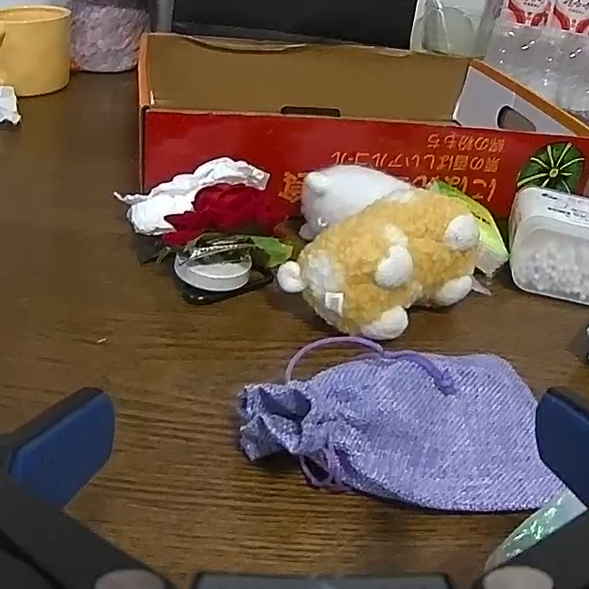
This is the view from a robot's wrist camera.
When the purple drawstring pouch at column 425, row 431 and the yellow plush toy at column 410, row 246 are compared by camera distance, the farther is the yellow plush toy.
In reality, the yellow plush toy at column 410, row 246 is 5 centimeters wide.
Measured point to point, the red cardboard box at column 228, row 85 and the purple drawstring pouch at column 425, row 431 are 39 centimeters apart.
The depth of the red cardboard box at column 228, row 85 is 56 centimeters.
